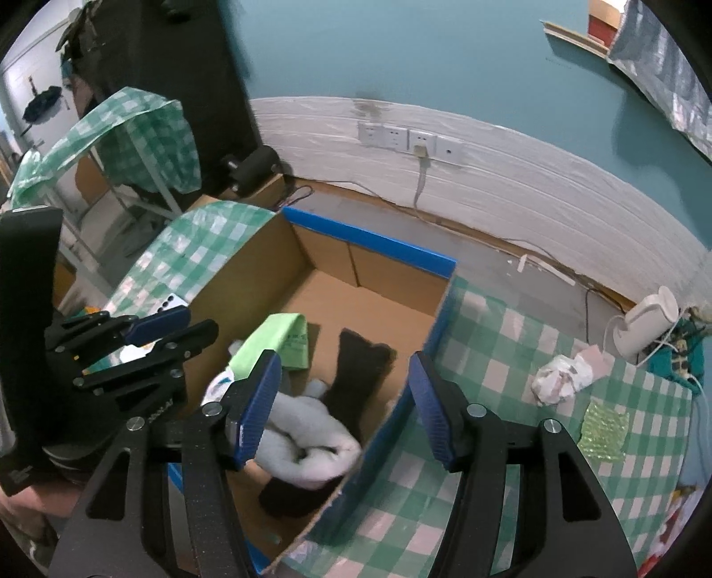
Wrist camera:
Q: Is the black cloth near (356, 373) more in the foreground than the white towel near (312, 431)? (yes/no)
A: no
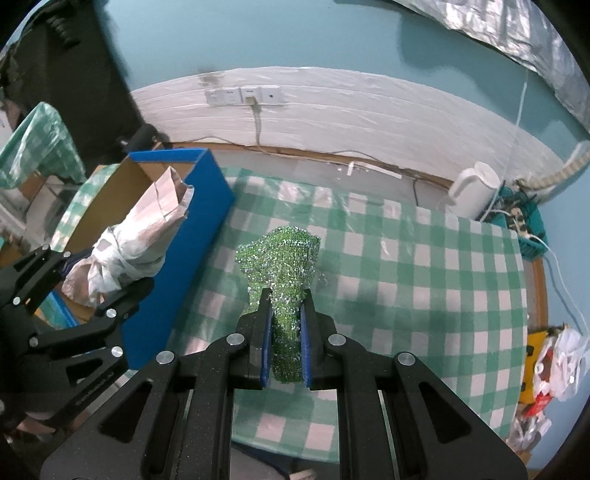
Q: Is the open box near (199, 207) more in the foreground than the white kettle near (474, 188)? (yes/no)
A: yes
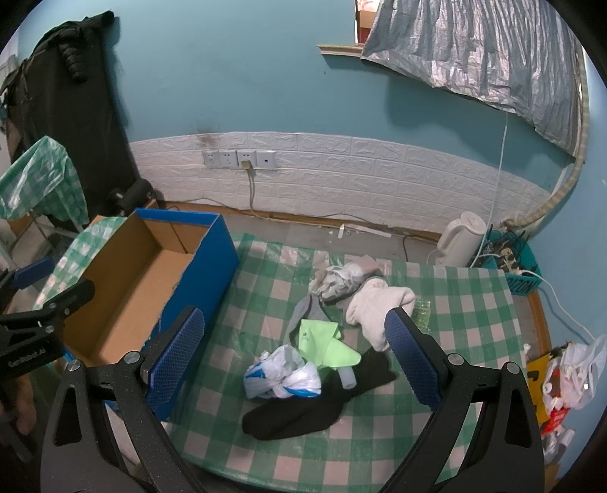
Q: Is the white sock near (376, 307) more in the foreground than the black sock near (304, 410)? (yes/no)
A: no
